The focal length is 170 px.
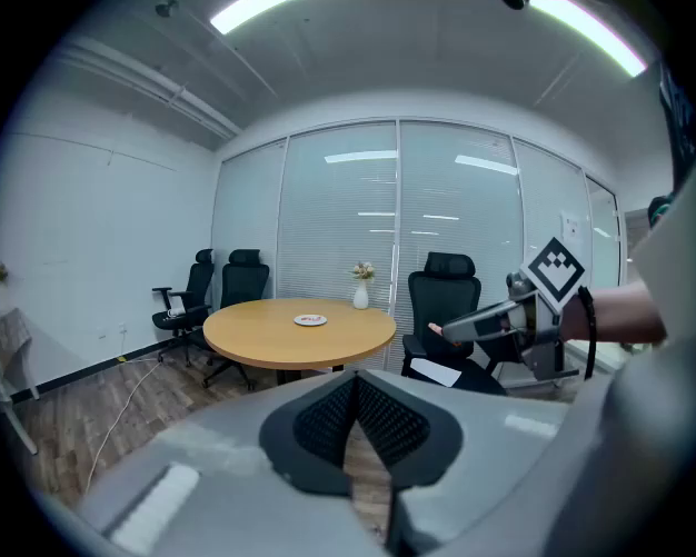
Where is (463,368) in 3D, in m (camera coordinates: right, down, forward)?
(0.698, 0.543, 0.822)

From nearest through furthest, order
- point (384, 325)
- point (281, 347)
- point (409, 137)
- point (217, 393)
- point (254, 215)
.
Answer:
point (281, 347) → point (384, 325) → point (217, 393) → point (409, 137) → point (254, 215)

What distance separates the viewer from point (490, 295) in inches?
41.98

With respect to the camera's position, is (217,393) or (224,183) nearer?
(217,393)

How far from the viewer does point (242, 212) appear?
157.4 centimetres

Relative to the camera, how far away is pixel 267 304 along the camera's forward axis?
3.408ft

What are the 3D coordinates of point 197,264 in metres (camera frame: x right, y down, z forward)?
(-1.804, -0.185, 1.615)

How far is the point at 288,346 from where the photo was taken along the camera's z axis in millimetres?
503

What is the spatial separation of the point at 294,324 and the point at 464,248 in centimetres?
125.8

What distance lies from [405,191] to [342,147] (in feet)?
2.29

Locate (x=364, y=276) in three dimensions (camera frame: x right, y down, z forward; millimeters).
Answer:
(100, -14, 1038)

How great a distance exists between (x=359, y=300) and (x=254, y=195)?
1.54 m

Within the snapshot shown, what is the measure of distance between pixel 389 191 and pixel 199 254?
216.9 cm

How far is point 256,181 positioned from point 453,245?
1.95 metres

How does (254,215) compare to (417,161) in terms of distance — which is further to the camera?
(254,215)

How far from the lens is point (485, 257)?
1.07m

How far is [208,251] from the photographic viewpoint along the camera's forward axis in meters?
1.61

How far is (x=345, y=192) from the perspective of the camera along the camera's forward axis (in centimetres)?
129.9

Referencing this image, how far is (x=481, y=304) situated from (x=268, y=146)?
253.4cm

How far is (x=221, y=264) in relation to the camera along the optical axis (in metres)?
1.70

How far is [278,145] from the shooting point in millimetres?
1429

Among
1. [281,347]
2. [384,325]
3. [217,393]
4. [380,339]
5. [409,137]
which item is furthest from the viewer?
[409,137]

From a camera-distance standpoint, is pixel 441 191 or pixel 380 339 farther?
pixel 441 191
